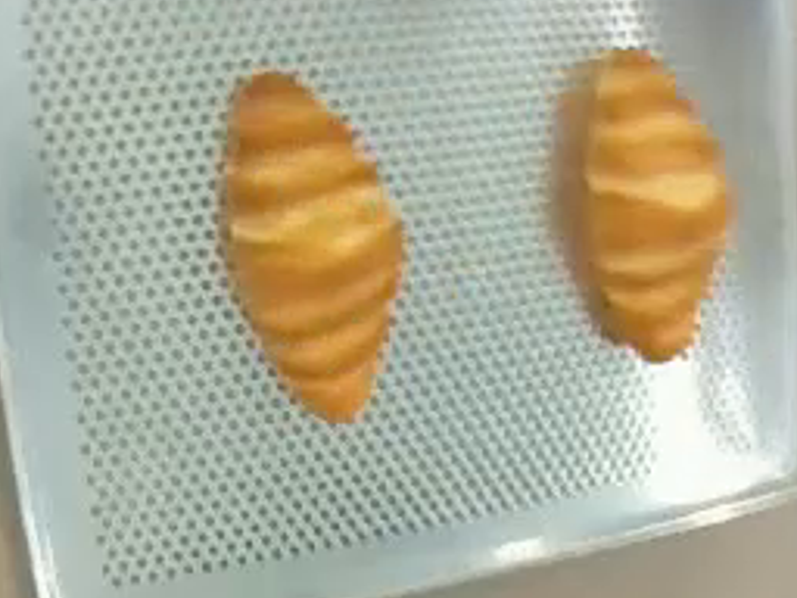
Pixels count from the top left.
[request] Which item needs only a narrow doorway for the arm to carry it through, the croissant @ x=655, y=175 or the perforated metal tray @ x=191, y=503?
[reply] the croissant
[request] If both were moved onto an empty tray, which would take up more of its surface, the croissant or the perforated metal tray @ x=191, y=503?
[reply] the perforated metal tray
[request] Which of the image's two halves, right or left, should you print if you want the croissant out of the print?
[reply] left
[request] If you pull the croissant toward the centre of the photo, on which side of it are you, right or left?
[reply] left
